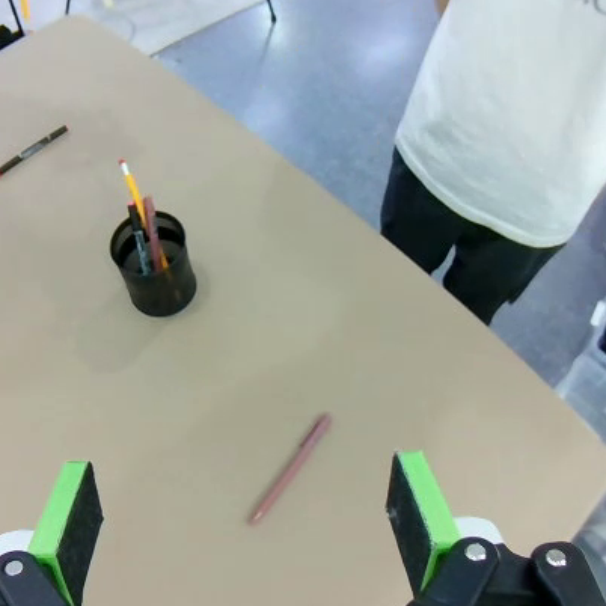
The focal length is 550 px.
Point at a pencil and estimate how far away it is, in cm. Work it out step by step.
Pixel: (323, 421)
Edges: (254, 523), (327, 416)
Size in pixels = sqrt((327 - 254)^2 + (523 - 416)^2) = 130 px
True size: about 13.6 cm
Depth = focal length * true size / size in pixels = 550 * 13.6 / 130 = 57.5 cm
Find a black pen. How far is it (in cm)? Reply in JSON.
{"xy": [32, 149], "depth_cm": 77.4}
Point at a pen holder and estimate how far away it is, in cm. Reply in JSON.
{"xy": [163, 293], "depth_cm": 59.4}
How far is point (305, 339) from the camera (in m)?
0.615
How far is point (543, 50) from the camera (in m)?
0.504
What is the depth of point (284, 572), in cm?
50.1
